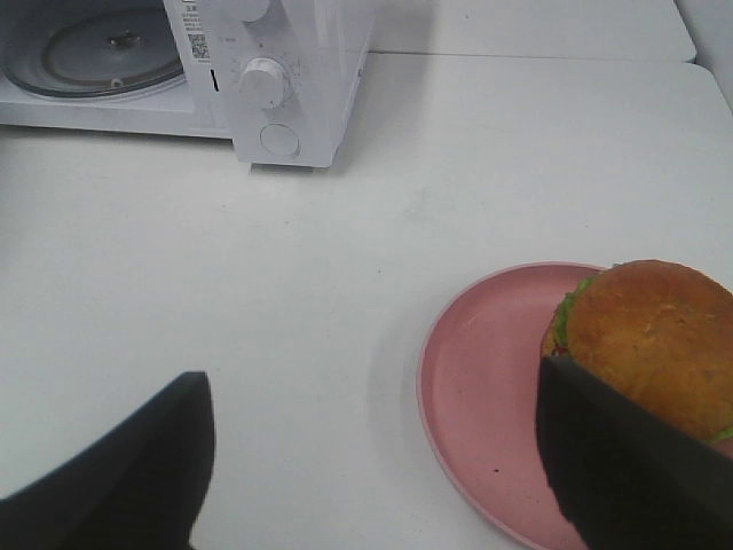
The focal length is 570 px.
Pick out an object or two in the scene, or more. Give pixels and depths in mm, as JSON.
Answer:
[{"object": "burger", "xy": [647, 344], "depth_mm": 295}, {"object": "pink plate", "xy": [480, 400], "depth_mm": 382}]

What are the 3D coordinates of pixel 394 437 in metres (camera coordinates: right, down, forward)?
(0.018, 0.118, 0.372)

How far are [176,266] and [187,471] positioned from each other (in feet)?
1.26

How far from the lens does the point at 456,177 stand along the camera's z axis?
54.2 centimetres

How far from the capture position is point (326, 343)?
42.1cm

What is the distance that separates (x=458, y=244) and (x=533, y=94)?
24.8 cm

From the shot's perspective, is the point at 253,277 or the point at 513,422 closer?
the point at 513,422

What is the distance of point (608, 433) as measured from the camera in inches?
3.90

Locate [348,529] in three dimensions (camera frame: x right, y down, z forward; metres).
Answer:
(-0.010, 0.160, 0.335)

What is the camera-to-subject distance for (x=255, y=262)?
476 millimetres

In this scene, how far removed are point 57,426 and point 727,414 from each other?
300mm

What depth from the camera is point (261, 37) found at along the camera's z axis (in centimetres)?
44.8

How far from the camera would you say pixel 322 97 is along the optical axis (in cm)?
48.1

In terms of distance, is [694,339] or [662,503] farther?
[694,339]

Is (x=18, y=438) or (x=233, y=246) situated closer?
(x=18, y=438)

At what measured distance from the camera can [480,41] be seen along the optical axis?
71.1cm

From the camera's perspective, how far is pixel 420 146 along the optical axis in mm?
575

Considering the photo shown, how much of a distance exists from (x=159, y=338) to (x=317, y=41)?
0.837 feet
